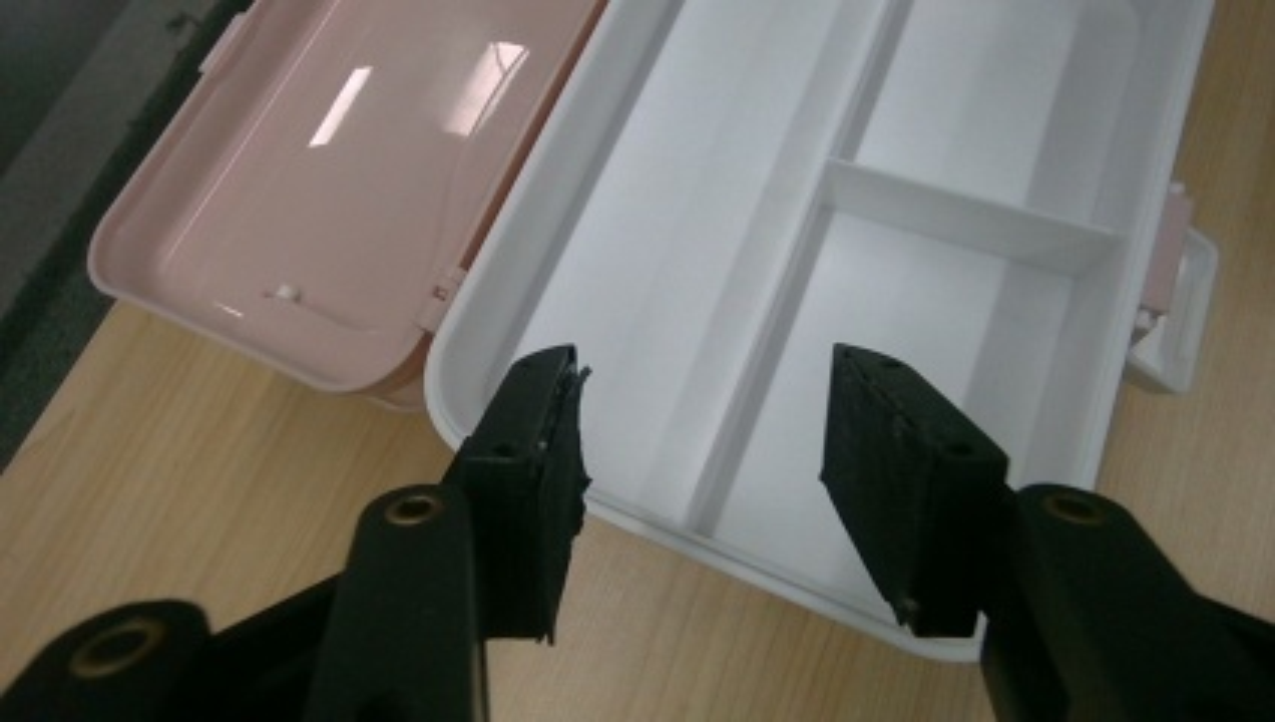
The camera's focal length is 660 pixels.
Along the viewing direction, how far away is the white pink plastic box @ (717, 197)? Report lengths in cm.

20.0 cm

